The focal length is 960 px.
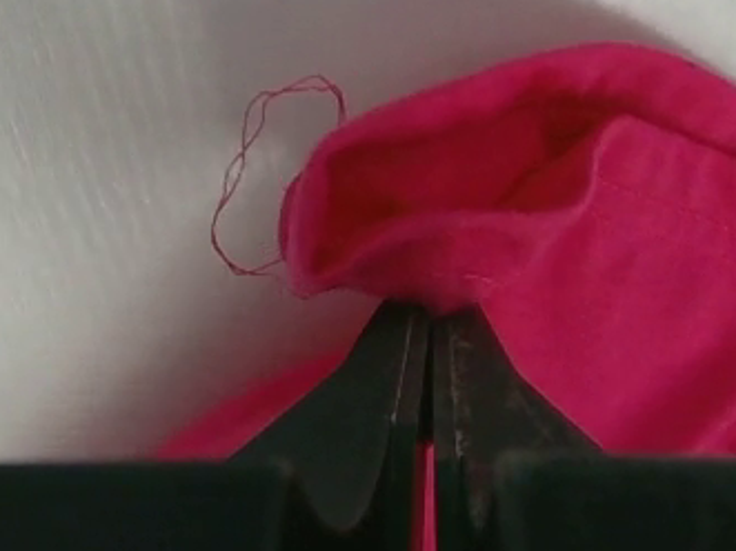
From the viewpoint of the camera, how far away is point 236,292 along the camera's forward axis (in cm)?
17.6

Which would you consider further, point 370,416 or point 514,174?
point 514,174

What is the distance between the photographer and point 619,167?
168 millimetres

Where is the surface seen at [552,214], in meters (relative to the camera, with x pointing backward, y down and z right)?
(-0.151, -0.010, 0.029)

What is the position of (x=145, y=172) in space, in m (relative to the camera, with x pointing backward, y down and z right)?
(-0.156, -0.017, -0.035)

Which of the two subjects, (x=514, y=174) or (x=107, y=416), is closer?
(x=514, y=174)

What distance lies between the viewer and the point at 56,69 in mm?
143

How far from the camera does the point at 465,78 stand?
0.156 meters

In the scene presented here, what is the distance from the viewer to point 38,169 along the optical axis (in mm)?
152

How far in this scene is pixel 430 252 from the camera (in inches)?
5.36

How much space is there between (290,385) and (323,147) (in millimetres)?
54

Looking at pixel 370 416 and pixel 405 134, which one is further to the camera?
pixel 405 134

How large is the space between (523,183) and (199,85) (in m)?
0.055

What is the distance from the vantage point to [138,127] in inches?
5.96

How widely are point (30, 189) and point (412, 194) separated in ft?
0.197

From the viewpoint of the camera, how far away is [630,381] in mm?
203

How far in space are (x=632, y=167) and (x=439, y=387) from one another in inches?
3.33
